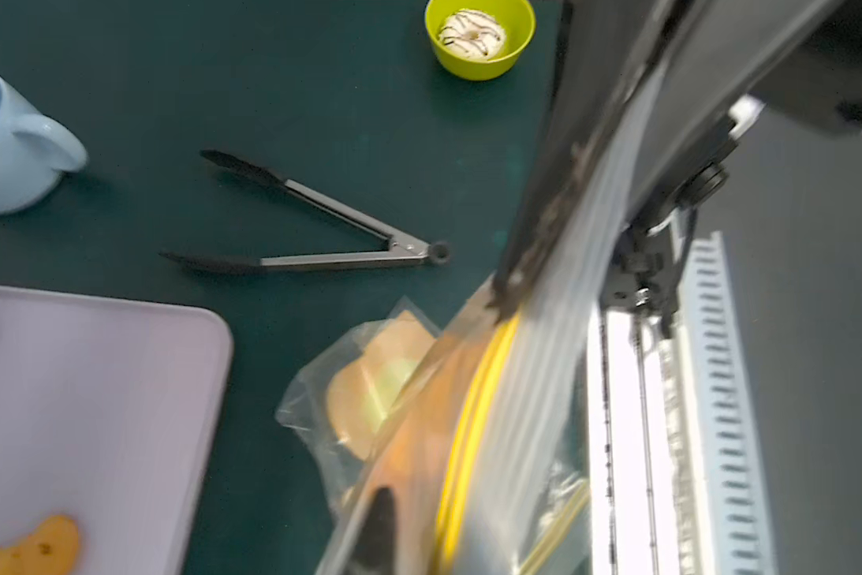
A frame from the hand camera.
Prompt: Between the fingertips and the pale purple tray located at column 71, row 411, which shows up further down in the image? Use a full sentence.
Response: The fingertips are further down in the image.

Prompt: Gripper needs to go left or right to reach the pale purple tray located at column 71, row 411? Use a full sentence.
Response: Measured against the claw, the pale purple tray located at column 71, row 411 lies left.

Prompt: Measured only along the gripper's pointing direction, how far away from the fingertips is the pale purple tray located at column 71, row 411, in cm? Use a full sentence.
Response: To be level with the pale purple tray located at column 71, row 411, the gripper must still advance 24.6 centimetres.

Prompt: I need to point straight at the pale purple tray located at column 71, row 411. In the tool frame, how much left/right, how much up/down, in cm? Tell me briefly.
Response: Shift 27.6 centimetres to the left and 22.6 centimetres down.

